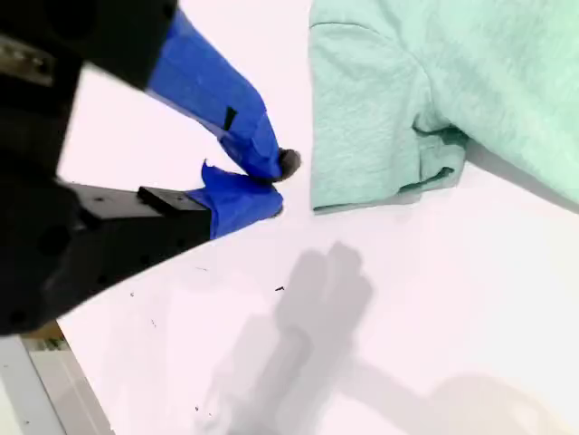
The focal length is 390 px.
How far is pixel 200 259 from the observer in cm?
23.7

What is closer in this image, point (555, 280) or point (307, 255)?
point (555, 280)

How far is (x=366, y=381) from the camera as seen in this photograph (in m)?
0.160

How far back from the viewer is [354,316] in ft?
0.564

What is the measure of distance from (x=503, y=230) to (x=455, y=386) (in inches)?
2.56

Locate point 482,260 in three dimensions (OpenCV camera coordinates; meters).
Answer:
(0.066, 0.021, 0.151)

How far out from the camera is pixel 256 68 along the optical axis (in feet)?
0.876

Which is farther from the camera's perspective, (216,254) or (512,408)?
(216,254)

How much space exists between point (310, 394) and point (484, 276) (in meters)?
0.092

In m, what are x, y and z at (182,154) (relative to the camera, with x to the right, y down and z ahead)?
(-0.090, -0.043, 0.276)

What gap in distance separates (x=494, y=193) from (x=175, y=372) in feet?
0.627

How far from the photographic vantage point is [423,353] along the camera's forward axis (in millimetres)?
151

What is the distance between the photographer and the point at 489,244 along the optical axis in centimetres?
15.1

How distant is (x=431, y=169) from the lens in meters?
0.169

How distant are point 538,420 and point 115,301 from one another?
24.9 centimetres

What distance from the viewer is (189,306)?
229 mm

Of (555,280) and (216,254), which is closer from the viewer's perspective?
(555,280)

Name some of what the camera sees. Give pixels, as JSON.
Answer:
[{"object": "sleeve", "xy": [362, 119]}]
